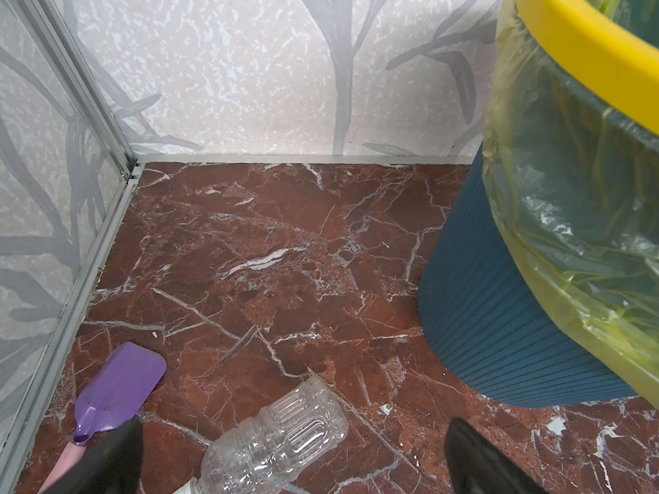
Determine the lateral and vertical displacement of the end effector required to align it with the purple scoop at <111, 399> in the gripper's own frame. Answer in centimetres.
Left by 19 centimetres / down by 17 centimetres

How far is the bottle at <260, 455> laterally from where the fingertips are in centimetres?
Left by 3 centimetres

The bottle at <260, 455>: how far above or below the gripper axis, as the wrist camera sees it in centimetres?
Down by 16 centimetres

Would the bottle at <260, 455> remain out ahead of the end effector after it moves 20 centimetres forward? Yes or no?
No

